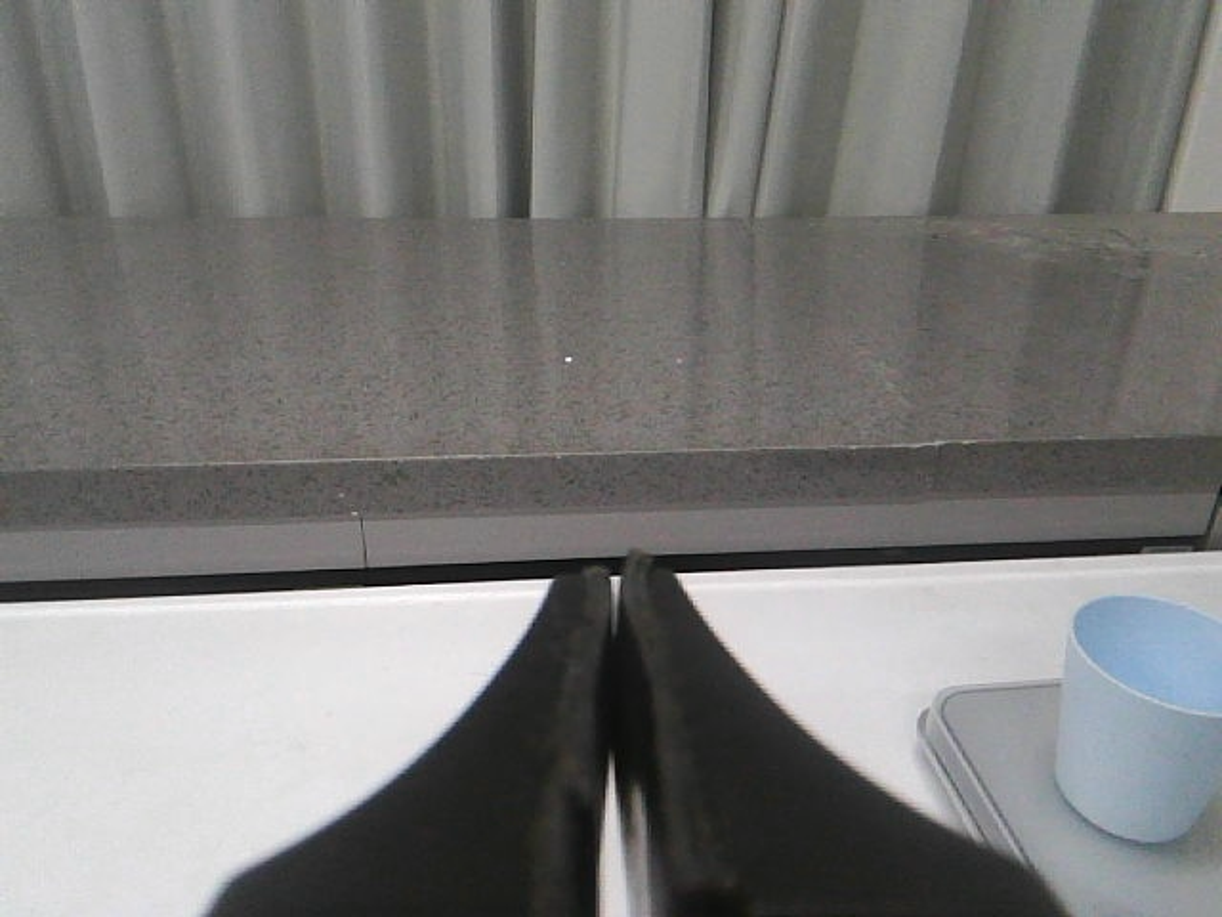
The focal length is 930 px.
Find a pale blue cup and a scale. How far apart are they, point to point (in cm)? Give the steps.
Pale blue cup: pixel (1138, 736), depth ≈ 37.0 cm
Scale: pixel (990, 734), depth ≈ 45.6 cm
Gap across the image ≈ 3.7 cm
Depth gap = 45.6 - 37.0 = 8.6 cm
Total distance = √(gap across the image² + depth gap²) = √(3.7² + 8.6²) = 9.4 cm
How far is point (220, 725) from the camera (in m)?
0.507
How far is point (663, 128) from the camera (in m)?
1.113
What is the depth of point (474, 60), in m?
1.064
